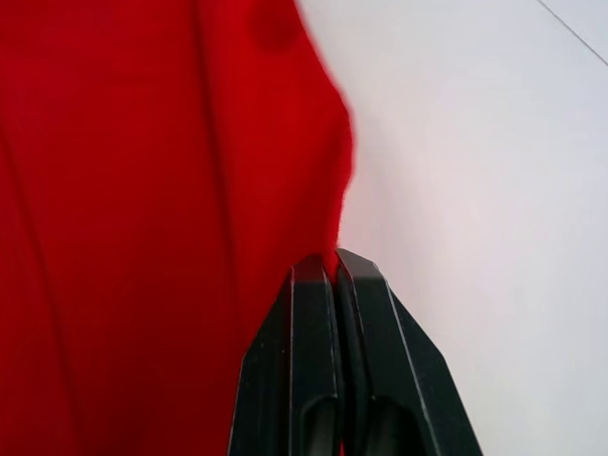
Along the camera's viewing axis, point (371, 327) is 2.5 in out.
Point (10, 276) is at a depth of 5.7 in.
The distance between the camera and point (304, 321) comes out to 2.6 in.
Along the camera's viewing axis, point (348, 329) is 2.6 in out.
Point (321, 291) appears at a camera distance of 2.8 in.
Taking depth into account, point (10, 276) and point (321, 291) are 5.2 in apart.
Looking through the camera, point (333, 339) is about 2.5 in away.
Point (304, 321) and point (348, 329) are 0.3 in apart.
